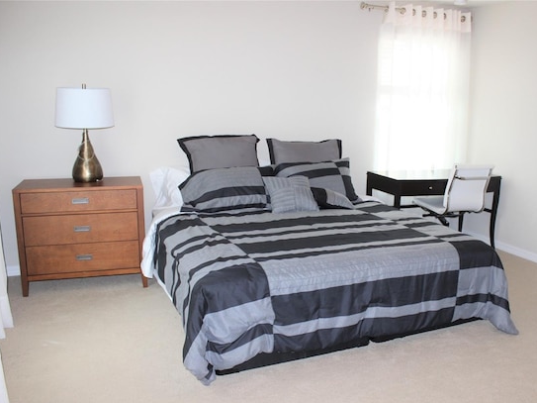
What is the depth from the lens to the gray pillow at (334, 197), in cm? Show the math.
Opposite edges: (310, 188), (353, 208)
True size across the line of sight ≈ 35.7 cm
Size in the image = √((353 − 310)² + (208 − 188)²) = 47 px
Focal length ≈ 520 px
Depth = focal length × true size ÷ size in the image = 520 × 35.7 ÷ 47 = 395.0 cm
